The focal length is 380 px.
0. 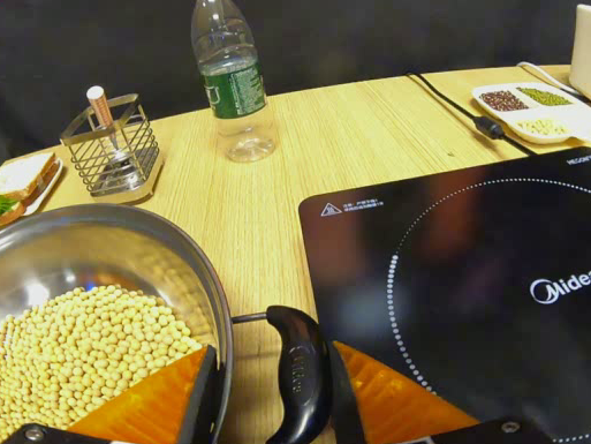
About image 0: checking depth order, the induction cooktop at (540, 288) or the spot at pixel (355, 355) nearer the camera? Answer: spot at pixel (355, 355)
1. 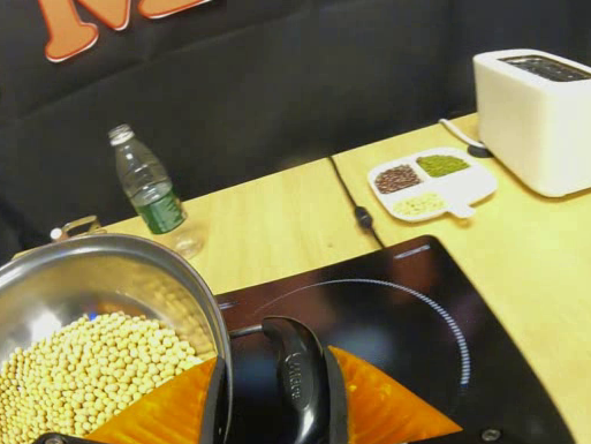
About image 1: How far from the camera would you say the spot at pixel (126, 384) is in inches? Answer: 7.5
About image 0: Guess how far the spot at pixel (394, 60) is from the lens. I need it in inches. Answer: 22.3
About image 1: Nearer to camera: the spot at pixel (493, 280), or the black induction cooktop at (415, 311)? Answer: black induction cooktop at (415, 311)
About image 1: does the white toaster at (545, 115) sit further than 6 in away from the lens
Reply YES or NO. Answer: YES
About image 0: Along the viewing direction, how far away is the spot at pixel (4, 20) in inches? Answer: 15.2
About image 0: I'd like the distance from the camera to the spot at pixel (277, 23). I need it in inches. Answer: 19.7
